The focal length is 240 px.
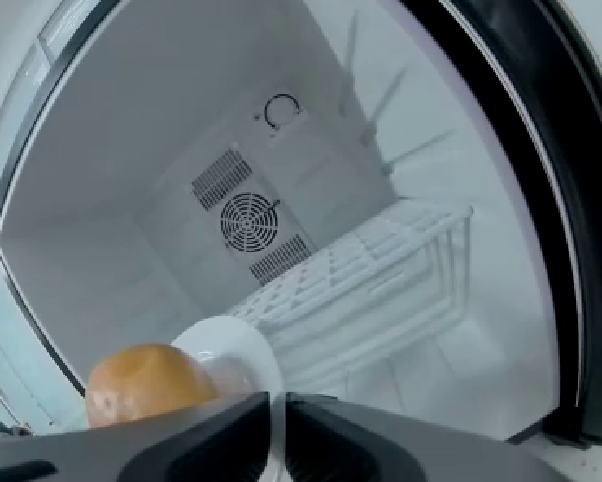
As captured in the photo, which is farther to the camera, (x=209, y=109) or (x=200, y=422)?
(x=209, y=109)

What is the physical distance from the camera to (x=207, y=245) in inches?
13.62

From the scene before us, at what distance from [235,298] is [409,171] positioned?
289 millimetres

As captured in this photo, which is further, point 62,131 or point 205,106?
point 205,106

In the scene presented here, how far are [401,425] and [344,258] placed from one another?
15.4cm

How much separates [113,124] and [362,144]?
0.856ft

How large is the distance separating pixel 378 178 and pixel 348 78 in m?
0.136

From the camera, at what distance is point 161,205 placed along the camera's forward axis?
34.0cm

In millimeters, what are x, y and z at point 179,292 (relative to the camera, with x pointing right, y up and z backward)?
(-195, -80, -359)

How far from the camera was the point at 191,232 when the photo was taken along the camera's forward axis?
1.129 feet

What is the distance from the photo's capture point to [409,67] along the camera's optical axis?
11.3cm

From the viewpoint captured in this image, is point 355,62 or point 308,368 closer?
point 355,62

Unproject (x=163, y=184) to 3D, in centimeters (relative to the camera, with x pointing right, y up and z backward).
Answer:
(-20.4, 8.9, -33.3)

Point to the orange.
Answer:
(150, 383)

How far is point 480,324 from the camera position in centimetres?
22.7

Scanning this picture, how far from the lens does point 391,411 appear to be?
0.218 m

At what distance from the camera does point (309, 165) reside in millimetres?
310

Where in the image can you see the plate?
(238,352)

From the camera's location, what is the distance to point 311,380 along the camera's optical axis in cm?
34.2
